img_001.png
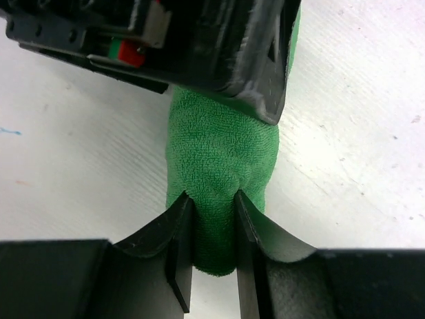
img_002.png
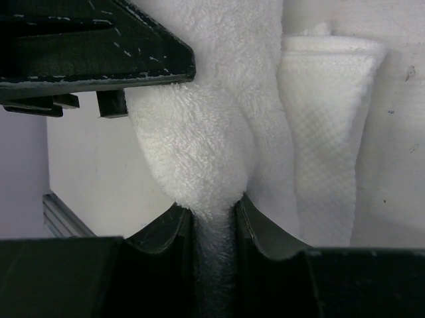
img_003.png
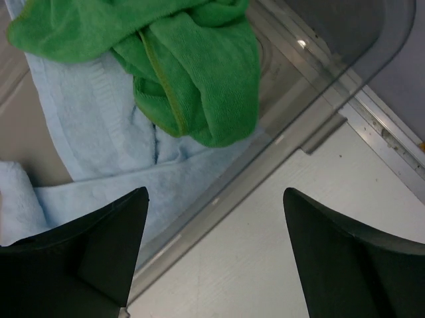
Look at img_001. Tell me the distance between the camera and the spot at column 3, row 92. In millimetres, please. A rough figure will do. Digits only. 190
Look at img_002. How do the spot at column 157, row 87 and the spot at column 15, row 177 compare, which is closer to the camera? spot at column 157, row 87
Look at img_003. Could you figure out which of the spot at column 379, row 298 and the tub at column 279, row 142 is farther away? tub at column 279, row 142
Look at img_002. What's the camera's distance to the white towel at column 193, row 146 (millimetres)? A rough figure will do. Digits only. 110
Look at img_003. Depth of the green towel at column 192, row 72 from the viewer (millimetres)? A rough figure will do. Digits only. 186
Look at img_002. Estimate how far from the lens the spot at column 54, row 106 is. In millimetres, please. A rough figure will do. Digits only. 163
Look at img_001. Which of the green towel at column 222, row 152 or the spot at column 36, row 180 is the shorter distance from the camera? green towel at column 222, row 152
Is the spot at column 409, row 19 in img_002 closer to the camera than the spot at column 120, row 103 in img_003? Yep.
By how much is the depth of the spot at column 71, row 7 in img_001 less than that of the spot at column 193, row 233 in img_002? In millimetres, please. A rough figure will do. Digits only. 40
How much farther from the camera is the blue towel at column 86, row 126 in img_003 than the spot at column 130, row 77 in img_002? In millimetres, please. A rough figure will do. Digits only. 170
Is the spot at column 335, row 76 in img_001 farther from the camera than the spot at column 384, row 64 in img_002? Yep.
